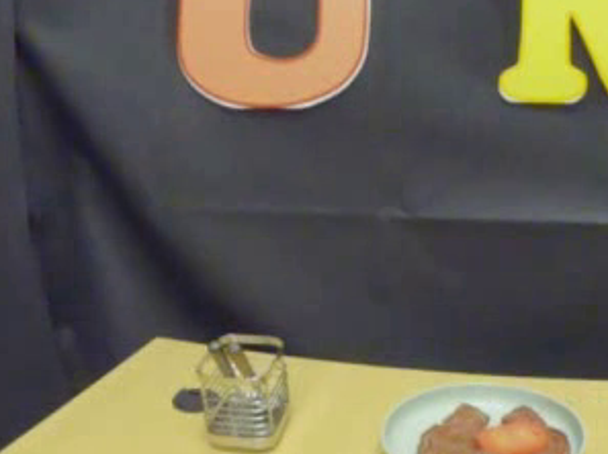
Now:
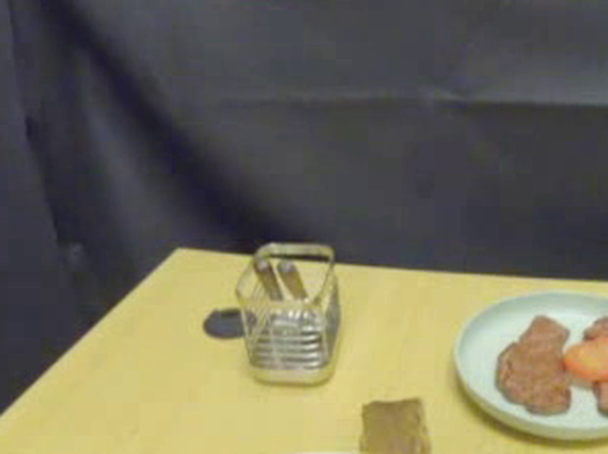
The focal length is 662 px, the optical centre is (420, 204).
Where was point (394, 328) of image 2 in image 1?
[337, 411]
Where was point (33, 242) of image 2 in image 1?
[29, 322]
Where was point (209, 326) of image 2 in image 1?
[177, 401]
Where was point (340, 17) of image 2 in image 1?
[306, 139]
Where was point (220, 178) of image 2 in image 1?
[198, 281]
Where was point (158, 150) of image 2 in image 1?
[143, 247]
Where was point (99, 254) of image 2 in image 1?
[87, 338]
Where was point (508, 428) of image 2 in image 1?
out of view
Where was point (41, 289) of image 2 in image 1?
[33, 362]
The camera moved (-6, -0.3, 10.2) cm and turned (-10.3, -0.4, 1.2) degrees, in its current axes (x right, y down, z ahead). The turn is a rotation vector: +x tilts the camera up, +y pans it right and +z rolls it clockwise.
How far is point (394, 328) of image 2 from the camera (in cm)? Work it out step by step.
In image 1: (337, 411)
Lens distortion: too large to triangulate
Estimated depth ≈ 62.6 cm
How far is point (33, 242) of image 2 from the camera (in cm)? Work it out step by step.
In image 1: (29, 322)
Lens distortion: too large to triangulate
Estimated depth ≈ 77.3 cm
